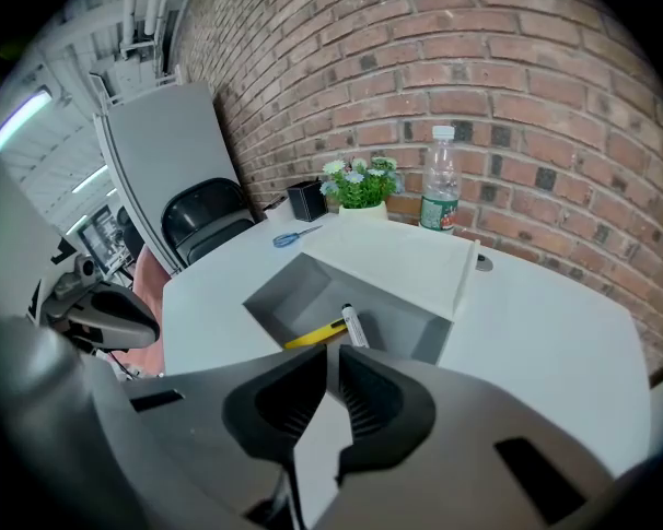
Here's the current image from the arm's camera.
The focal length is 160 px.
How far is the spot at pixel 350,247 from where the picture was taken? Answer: About 246 millimeters.
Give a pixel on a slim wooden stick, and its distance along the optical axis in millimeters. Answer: Not in this picture.
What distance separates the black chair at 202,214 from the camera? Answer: About 648 millimeters.
